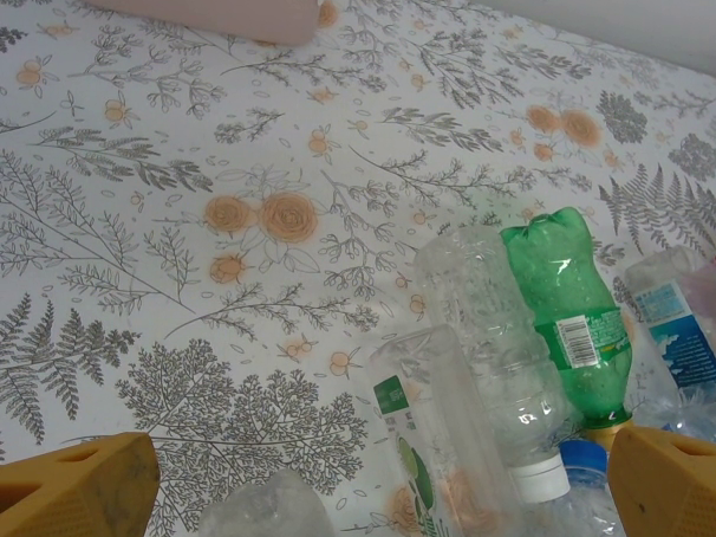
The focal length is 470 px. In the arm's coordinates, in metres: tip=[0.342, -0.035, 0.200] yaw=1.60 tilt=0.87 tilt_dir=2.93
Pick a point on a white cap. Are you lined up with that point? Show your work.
White cap: at (541, 481)
Spot straight below the gripper: (292, 467)
Offset right in the image ≈ 0.136 m
Offset up in the image ≈ -0.009 m
Image right, in the arm's axes = (cos(yaw), sin(yaw)) = (cos(1.60), sin(1.60)) = (-0.029, 1.000)
Image up, in the arm's axes = (-sin(yaw), cos(yaw)) = (-1.000, -0.029)
Move = offset right * image right + offset up * image up = 0.136 * (-0.029, 1.000) + (-0.009) * (-1.000, -0.029) = (0.005, 0.136) m
Goal = tip + move = (0.342, -0.035) + (0.005, 0.136) = (0.347, 0.101) m
Length of the move = sqrt(0.005^2 + 0.136^2) = 0.136 m
Lined up (within 0.02 m)? 0.136 >= 0.02, so no
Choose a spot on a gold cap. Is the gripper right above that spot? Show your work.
Gold cap: at (603, 437)
Spot straight below the gripper: (292, 467)
Offset right in the image ≈ 0.198 m
Offset up in the image ≈ 0.017 m
Image right, in the arm's axes = (cos(yaw), sin(yaw)) = (cos(1.60), sin(1.60)) = (-0.029, 1.000)
Image up, in the arm's axes = (-sin(yaw), cos(yaw)) = (-1.000, -0.029)
Move = offset right * image right + offset up * image up = 0.198 * (-0.029, 1.000) + 0.017 * (-1.000, -0.029) = (-0.023, 0.198) m
Goal = tip + move = (0.342, -0.035) + (-0.023, 0.198) = (0.319, 0.163) m
Length of the move = sqrt((-0.023)^2 + 0.198^2) = 0.199 m
Lined up (within 0.02 m)? 0.199 >= 0.02, so no
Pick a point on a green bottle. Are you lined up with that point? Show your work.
Green bottle: at (579, 318)
Spot straight below the gripper: (292, 467)
Offset right in the image ≈ 0.168 m
Offset up in the image ≈ 0.085 m
Image right, in the arm's axes = (cos(yaw), sin(yaw)) = (cos(1.60), sin(1.60)) = (-0.029, 1.000)
Image up, in the arm's axes = (-sin(yaw), cos(yaw)) = (-1.000, -0.029)
Move = offset right * image right + offset up * image up = 0.168 * (-0.029, 1.000) + 0.085 * (-1.000, -0.029) = (-0.090, 0.166) m
Goal = tip + move = (0.342, -0.035) + (-0.090, 0.166) = (0.252, 0.131) m
Length of the move = sqrt((-0.090)^2 + 0.166^2) = 0.189 m
Lined up (within 0.02 m)? 0.189 >= 0.02, so no
